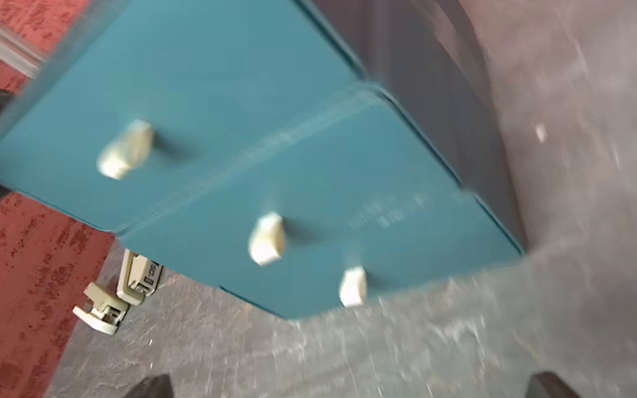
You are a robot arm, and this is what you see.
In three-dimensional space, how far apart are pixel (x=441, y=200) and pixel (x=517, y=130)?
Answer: 12.2cm.
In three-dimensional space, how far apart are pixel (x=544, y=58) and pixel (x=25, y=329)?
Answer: 74.4cm.
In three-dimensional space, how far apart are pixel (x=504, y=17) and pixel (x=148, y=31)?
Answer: 30.3cm.
